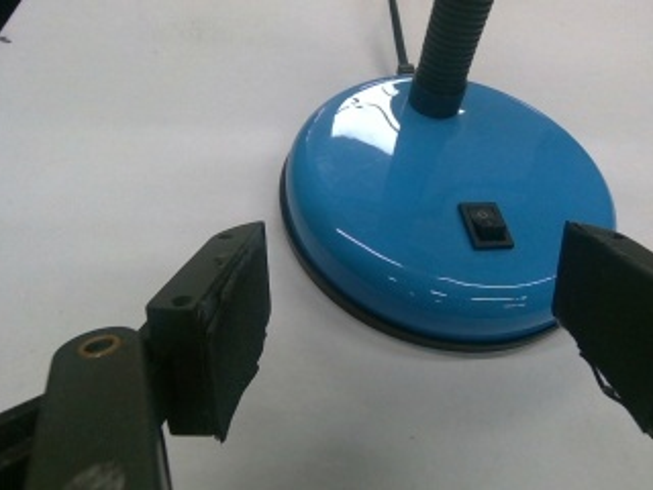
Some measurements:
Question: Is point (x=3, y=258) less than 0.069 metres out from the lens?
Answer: no

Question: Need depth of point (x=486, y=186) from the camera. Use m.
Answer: 0.169

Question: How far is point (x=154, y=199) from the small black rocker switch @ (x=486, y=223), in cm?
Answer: 13.4

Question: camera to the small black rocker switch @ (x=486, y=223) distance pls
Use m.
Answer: 0.154

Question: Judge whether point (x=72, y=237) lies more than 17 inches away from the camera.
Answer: no

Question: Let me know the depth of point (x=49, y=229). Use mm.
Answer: 180

